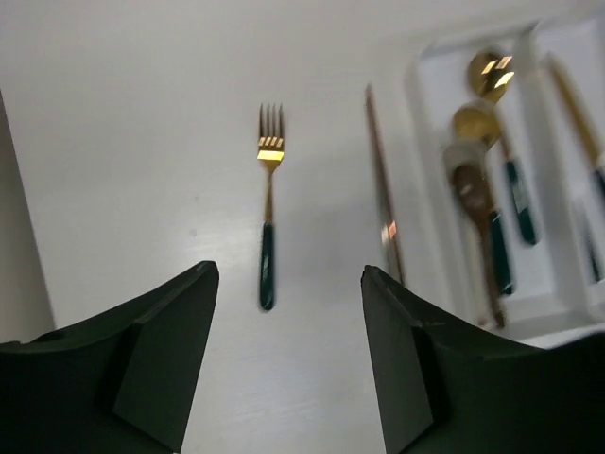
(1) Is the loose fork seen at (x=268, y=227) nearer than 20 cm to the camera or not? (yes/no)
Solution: No.
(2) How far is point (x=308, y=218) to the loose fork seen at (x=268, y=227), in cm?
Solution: 3.9 cm.
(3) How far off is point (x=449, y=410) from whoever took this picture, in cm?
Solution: 6.3 cm.
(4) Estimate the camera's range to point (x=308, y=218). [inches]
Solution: 14.0 in.
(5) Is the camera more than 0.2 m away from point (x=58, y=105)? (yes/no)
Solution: Yes.
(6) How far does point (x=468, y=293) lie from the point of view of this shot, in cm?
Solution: 34.7 cm.
